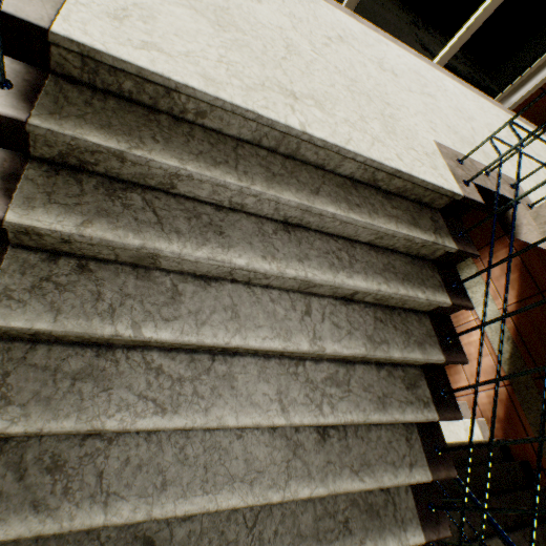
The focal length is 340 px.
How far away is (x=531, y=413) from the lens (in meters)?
4.71

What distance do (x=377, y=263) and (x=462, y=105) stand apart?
8.28 ft

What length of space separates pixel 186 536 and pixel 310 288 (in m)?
1.22

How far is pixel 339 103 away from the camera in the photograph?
194cm

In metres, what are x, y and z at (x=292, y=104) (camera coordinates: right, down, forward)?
(0.10, -0.86, 1.65)

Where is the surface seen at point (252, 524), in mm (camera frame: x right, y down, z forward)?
(-100, 1170, 1653)

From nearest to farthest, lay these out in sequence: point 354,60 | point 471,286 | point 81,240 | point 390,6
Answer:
point 81,240 < point 354,60 < point 390,6 < point 471,286

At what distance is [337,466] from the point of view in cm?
181

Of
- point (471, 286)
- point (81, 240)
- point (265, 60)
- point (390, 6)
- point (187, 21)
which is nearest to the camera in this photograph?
point (81, 240)

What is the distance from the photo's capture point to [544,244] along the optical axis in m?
2.44

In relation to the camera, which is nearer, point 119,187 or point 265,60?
point 119,187

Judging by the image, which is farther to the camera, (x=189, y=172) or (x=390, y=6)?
(x=390, y=6)

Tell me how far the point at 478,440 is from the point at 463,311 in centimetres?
192

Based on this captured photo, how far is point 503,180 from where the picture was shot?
2697mm

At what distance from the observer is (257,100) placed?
4.96 feet

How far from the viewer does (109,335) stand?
48.4 inches

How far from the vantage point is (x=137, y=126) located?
4.28 ft

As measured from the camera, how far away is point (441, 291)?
2.11m

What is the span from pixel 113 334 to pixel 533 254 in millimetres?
5680

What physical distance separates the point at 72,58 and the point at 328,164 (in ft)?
4.05

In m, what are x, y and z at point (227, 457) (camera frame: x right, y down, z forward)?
(-0.21, 0.82, 1.57)

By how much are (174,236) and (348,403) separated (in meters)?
1.23

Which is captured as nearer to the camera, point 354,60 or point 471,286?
point 354,60
